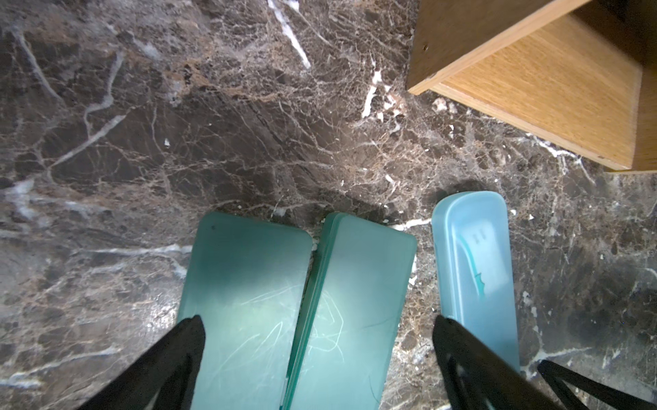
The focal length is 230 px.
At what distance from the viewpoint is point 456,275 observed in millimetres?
192

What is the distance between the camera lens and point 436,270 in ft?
0.69

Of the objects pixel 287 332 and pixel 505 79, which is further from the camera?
pixel 505 79

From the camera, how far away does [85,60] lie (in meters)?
0.13

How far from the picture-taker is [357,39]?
7.22 inches

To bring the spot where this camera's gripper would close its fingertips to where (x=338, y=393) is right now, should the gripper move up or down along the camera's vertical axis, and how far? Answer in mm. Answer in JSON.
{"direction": "down", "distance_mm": 72}

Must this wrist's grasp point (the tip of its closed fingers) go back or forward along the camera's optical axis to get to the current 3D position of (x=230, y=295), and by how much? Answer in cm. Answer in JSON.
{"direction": "forward", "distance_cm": 3.7}

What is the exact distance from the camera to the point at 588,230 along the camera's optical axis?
0.28 meters

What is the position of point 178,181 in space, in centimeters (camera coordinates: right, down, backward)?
(-9.2, -1.1, -14.7)

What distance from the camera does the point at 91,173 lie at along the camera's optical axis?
0.13m

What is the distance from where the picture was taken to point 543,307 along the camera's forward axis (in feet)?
0.86

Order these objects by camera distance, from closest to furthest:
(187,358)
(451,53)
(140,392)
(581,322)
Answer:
(140,392) < (187,358) < (451,53) < (581,322)

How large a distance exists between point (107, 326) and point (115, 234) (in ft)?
0.17

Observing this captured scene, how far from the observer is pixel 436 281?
0.21 meters

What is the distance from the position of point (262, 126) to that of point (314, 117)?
3.9cm

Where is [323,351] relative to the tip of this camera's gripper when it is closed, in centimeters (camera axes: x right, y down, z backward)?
(0.0, 4.3, -5.6)

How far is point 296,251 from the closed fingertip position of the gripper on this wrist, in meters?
0.06

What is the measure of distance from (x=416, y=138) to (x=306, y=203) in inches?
4.43

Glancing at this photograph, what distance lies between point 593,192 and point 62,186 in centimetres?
51.1

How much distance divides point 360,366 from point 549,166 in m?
0.29

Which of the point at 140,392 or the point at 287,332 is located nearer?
the point at 140,392

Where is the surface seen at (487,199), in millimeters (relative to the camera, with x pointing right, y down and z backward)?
(145, 0, -203)

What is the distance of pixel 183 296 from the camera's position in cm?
12.7

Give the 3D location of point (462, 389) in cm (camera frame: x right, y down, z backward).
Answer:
(5.0, 6.4, -8.2)

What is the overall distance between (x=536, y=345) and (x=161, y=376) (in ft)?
1.19

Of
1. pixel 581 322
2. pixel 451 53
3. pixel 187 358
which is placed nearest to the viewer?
pixel 187 358
